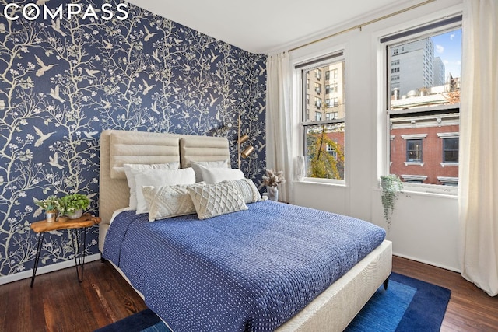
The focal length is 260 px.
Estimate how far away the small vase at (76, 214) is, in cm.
226.2
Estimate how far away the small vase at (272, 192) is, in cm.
342.4
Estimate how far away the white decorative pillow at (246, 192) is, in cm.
274.8
